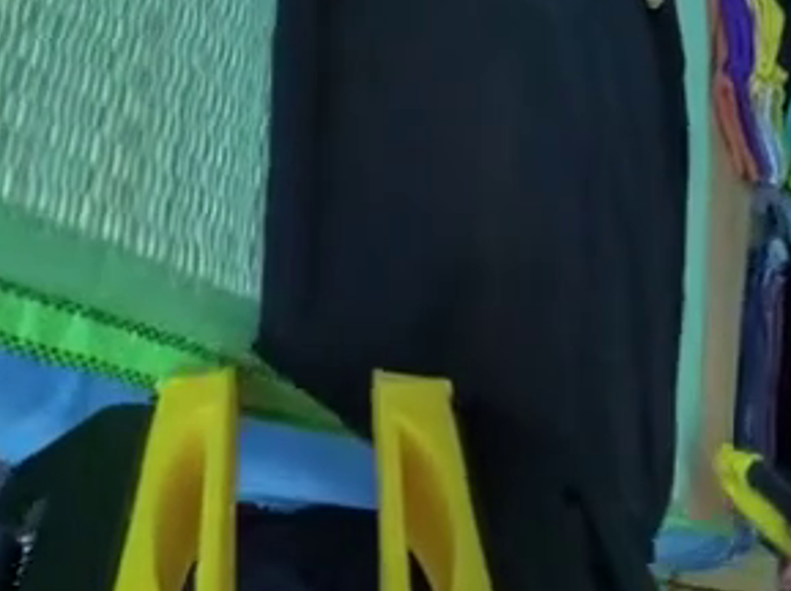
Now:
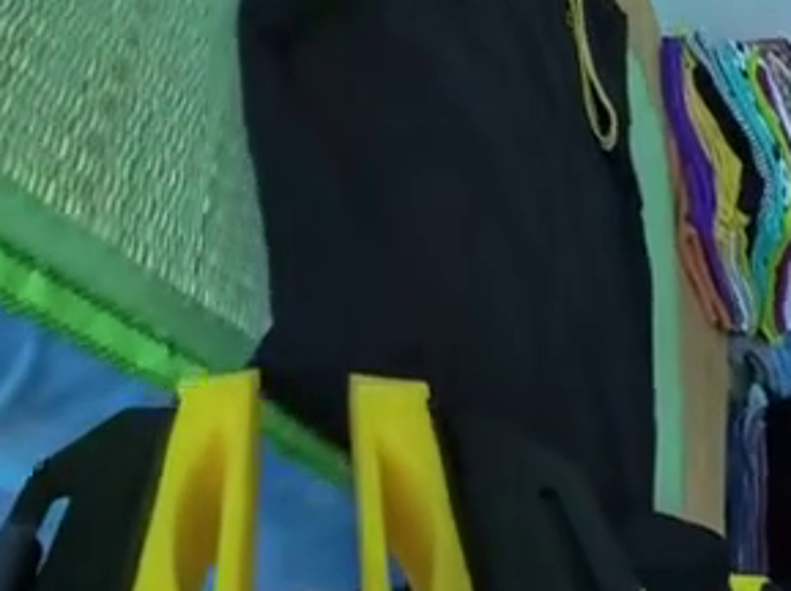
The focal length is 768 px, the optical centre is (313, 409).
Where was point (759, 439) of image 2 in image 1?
[776, 295]
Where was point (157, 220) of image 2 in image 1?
[206, 212]
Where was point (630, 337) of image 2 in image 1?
[667, 211]
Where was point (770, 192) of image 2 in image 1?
out of view
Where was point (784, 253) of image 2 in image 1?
out of view
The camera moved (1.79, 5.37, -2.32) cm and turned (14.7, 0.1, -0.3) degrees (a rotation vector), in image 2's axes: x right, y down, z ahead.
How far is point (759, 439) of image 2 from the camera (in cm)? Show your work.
In image 1: (776, 295)
Lens distortion: too large to triangulate
Depth ≈ 116.1 cm
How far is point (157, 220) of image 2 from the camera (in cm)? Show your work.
In image 1: (206, 212)
Lens distortion: small
Without the rotation = (206, 212) rotated by (-14.7, -0.1, 0.3) degrees = (209, 413)
Disparity in y = 413 − 220 = 193 px
Pixels from centre = 413 − 409 = 4 px
Depth = (focal length × move down − pixels from centre × move ahead) ÷ disparity = (768 × 5.37 − 4 × (-2.32)) ÷ 193 = (4124.16 − (-9.28)) ÷ 193 = 4133.44 ÷ 193 = 21.4 cm
